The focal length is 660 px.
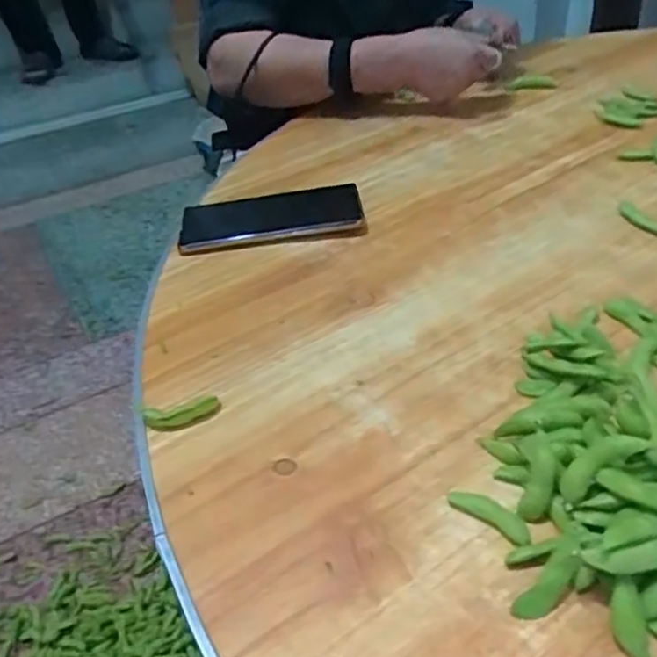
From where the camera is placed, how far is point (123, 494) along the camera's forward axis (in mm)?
1279

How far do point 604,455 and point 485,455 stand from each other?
0.071 m

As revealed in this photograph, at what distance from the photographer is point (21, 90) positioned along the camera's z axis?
1626mm

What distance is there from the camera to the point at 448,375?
440 millimetres

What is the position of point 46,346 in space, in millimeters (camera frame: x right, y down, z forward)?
(-677, 43, 1567)

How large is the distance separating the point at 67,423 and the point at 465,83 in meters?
1.114

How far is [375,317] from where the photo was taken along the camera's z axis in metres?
0.490

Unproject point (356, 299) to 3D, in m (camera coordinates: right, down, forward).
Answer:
(0.021, -0.022, 0.505)

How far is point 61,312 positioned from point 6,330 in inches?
5.23

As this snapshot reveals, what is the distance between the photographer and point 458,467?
0.383 meters

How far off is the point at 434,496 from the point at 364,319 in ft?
0.525

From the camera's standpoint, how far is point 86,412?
1444 mm

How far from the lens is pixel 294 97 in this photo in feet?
2.489

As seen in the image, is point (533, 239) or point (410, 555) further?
point (533, 239)

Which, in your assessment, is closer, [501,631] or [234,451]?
[501,631]

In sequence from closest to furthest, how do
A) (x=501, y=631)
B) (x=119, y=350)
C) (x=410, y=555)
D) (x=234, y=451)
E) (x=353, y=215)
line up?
(x=501, y=631) < (x=410, y=555) < (x=234, y=451) < (x=353, y=215) < (x=119, y=350)

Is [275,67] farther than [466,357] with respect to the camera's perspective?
Yes

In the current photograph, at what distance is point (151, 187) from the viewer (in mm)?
1931

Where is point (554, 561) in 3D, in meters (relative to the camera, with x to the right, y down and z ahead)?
(0.106, 0.109, 0.320)

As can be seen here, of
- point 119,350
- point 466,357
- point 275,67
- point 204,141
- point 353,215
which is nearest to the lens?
point 466,357

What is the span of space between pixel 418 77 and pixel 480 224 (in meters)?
0.231

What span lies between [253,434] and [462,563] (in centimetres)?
14.5

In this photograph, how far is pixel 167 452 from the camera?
0.405m
